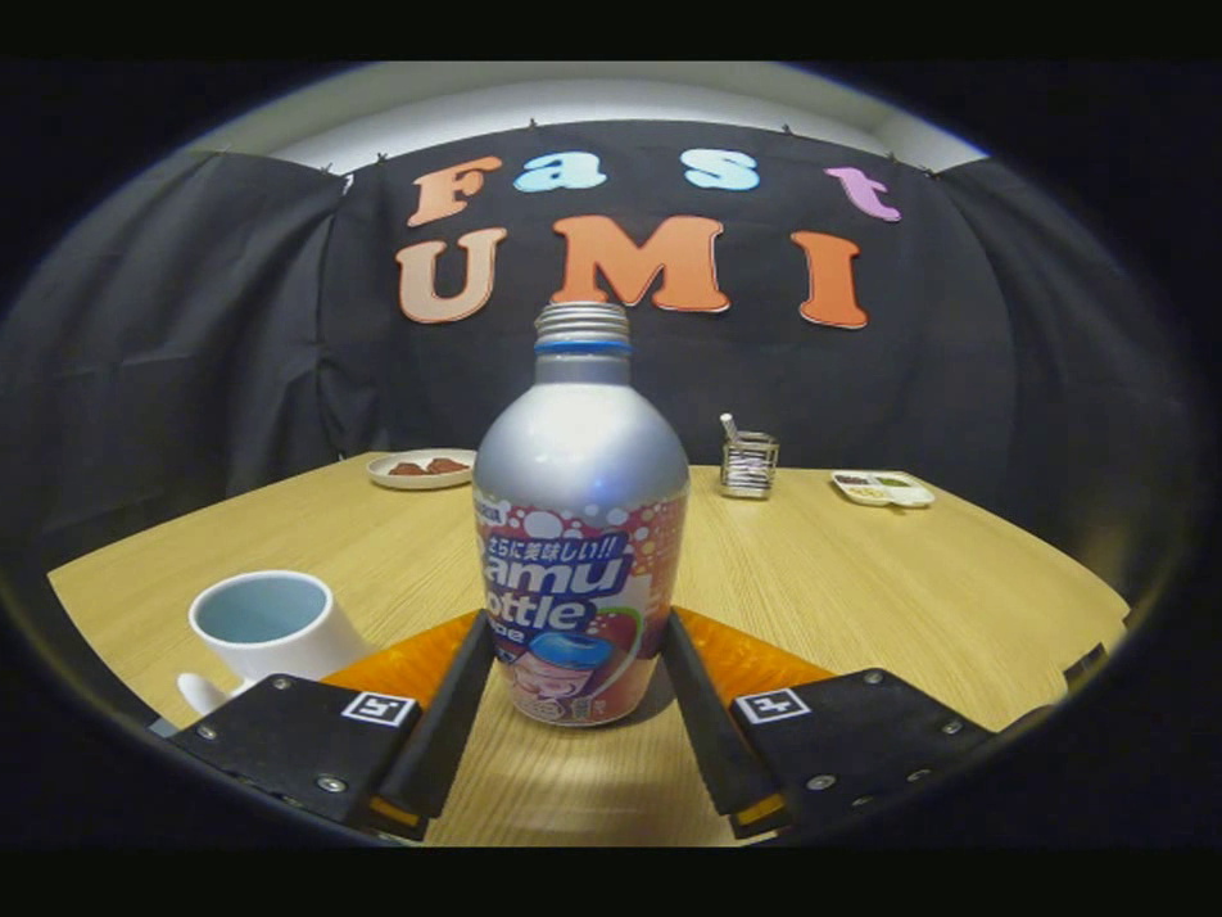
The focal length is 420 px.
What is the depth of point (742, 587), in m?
0.333
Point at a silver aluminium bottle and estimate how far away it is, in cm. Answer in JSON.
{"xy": [580, 459], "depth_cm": 10.2}
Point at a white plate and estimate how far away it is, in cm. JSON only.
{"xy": [403, 482], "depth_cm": 61.3}
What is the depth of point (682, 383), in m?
0.796
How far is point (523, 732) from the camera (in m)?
0.171
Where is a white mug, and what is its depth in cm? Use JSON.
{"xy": [266, 617], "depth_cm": 17.1}
